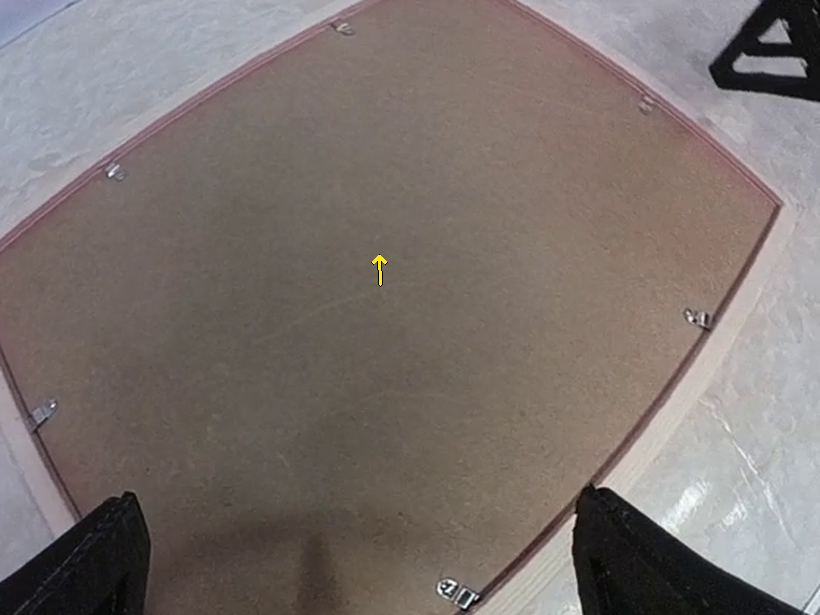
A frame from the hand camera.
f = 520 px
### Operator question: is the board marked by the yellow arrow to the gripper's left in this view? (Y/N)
N

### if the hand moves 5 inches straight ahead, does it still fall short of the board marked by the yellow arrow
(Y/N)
Y

